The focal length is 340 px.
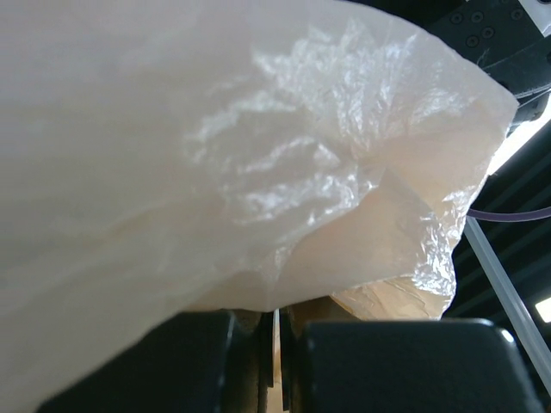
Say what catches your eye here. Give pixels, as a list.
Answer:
- bag [242, 146]

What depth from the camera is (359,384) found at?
3.3 cm

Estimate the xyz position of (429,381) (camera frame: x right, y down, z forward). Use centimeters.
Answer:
(1.5, 1.7, 3.3)

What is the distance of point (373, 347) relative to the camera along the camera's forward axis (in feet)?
0.116

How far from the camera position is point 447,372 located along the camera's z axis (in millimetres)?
34

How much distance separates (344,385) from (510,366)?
17 mm

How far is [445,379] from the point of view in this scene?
0.033 meters

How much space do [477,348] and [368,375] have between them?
12 millimetres

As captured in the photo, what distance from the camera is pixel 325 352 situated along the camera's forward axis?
0.036 meters

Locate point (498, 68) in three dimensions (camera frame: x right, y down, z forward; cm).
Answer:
(10.8, -6.9, 16.5)

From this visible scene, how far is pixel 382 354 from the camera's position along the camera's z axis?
3.5 centimetres

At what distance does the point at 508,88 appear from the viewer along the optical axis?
162 mm

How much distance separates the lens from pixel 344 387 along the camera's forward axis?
0.033 meters
